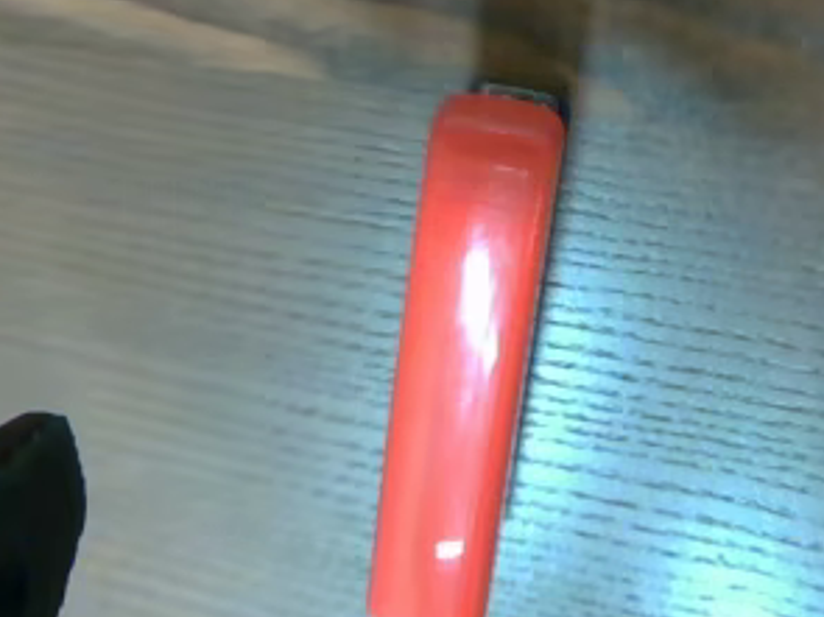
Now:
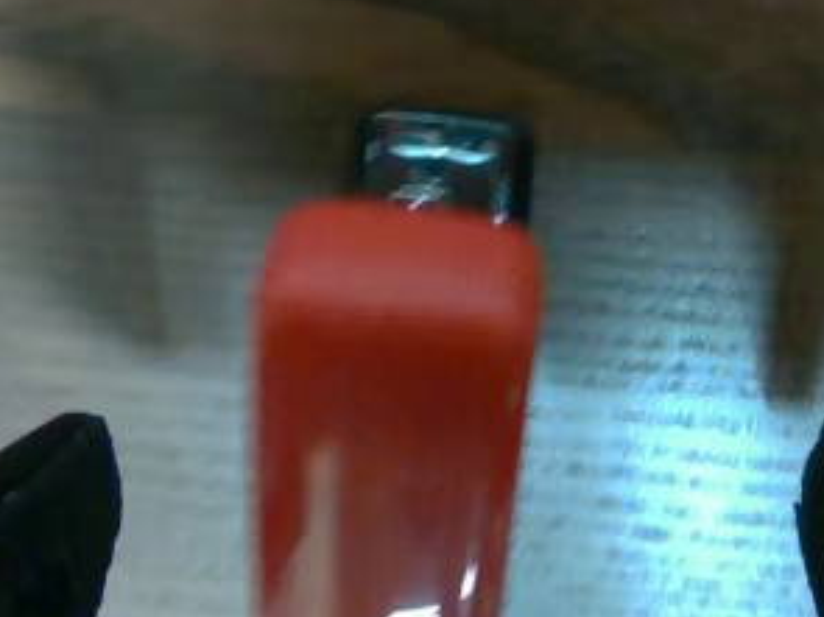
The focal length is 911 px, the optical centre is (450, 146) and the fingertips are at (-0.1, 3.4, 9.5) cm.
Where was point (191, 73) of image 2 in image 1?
[384, 59]
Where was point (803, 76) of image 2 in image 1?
[720, 83]
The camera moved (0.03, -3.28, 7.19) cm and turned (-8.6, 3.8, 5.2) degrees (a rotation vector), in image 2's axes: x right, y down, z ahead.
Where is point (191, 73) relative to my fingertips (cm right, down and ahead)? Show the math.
Match in image 1: (384, 59)
Lens distortion: small
With the camera's turn undone = (384, 59) rotated by (8.6, -3.8, -5.2) degrees = (306, -74)
Parallax in y = -74 - 73 = -147 px
Pixels from centre = -74 - 146 = -220 px
Depth = (focal length * move down - pixels from centre * move ahead) / parallax = (911 * (-3.28) - (-220) * 7.19) / (-147) = (-2988.08 - (-1581.8)) / (-147) = -1406.28 / (-147) = 9.6 cm
Right of the camera = (x - centre x) * depth / focal length = (191 - 450) * 9.6 / 911 = -2.7 cm
Down from the camera = (y - centre y) * depth / focal length = (73 - 146) * 9.6 / 911 = -0.8 cm
Offset = (right, down, depth) - fingertips = (-2.7, -0.8, 9.6) - (-0.1, 3.4, 9.5) = (-2.6, -4.2, 0.1) cm
Between the fingers? no
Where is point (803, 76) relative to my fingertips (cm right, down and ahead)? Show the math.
Match in image 1: (720, 83)
Lens distortion: small
With the camera's turn undone = (720, 83) rotated by (8.6, -3.8, -5.2) degrees = (648, -76)
Parallax in x = 648 - 803 = -155 px
Pixels from centre = 648 - 450 = 198 px
Depth = (focal length * move right - pixels from centre * move ahead) / parallax = (911 * 0.03 - 198 * 7.19) / (-155) = (27.33 - 1423.62) / (-155) = -1396.29 / (-155) = 9.0 cm
Right of the camera = (x - centre x) * depth / focal length = (803 - 450) * 9.0 / 911 = 3.5 cm
Down from the camera = (y - centre y) * depth / focal length = (76 - 146) * 9.0 / 911 = -0.7 cm
Offset = (right, down, depth) - fingertips = (3.5, -0.7, 9.0) - (-0.1, 3.4, 9.5) = (3.6, -4.1, -0.5) cm
Between the fingers? no
